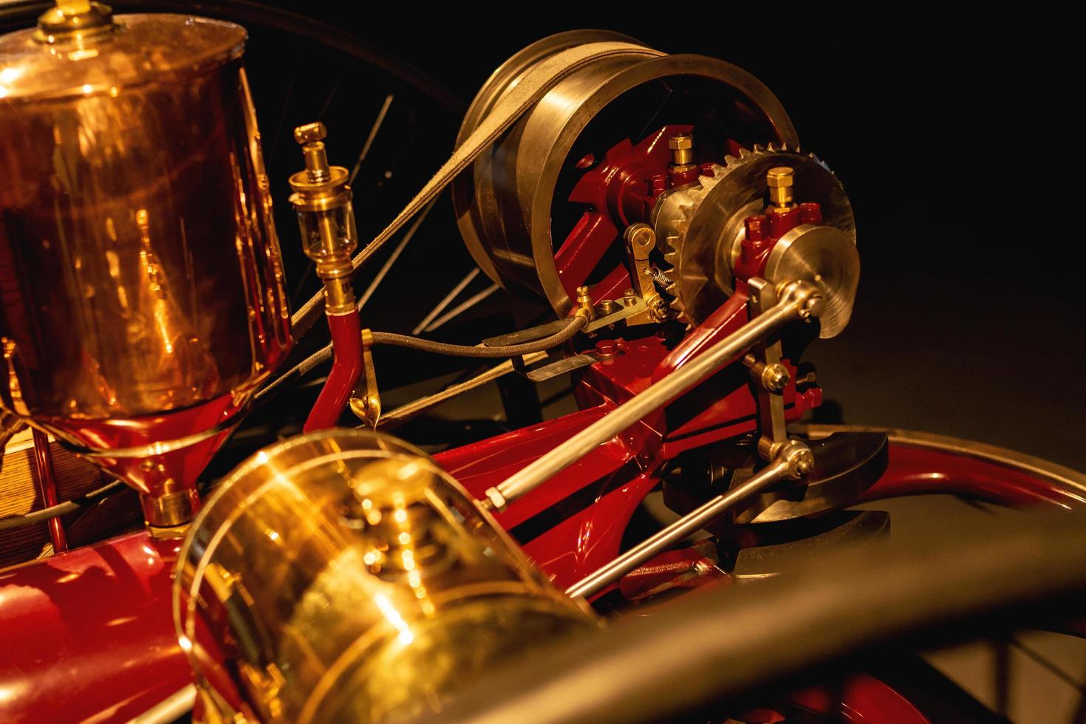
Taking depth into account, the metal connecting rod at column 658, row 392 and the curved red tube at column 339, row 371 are 21.9 centimeters apart.
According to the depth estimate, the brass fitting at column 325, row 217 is 107.4 centimeters from the camera.
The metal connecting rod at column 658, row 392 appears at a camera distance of 114.2 centimeters.
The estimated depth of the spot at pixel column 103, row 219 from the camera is 94.0 centimeters.
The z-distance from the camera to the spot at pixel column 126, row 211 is 94.3 centimeters.
